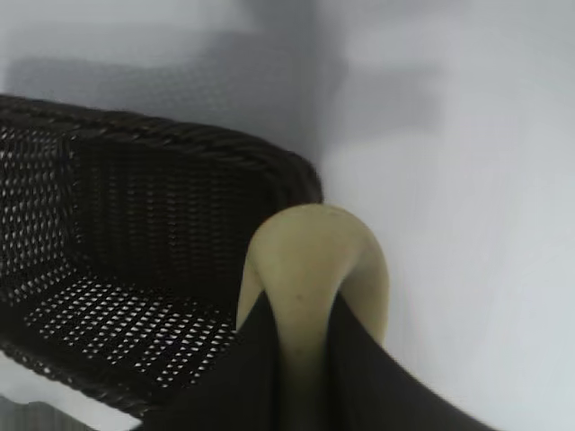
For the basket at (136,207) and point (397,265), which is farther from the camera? the basket at (136,207)
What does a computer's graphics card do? It produces the images that are shown on the screen.
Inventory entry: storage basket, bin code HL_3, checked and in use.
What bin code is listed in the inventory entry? HL_3
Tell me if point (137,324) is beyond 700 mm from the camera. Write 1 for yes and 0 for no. 0
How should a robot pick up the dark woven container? Grip it gently by its thick rim and keep it level while lifting.
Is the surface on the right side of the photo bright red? No, it is a pale, whitish surface.
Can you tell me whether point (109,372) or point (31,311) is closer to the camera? point (109,372)
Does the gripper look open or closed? It looks closed, or nearly so, around the pale yellow object.
